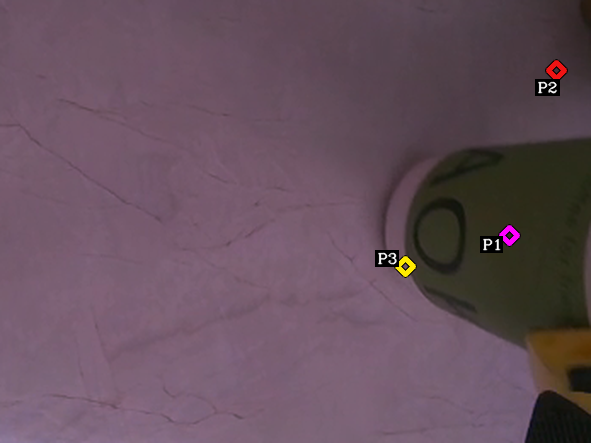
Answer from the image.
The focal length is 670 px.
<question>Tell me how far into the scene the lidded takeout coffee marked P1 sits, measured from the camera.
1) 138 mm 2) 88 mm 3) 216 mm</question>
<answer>3)</answer>
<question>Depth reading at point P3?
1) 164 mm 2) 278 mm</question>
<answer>2)</answer>
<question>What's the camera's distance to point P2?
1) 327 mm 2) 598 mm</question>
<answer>1)</answer>
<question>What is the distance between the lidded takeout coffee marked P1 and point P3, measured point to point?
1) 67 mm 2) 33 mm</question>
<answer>1)</answer>
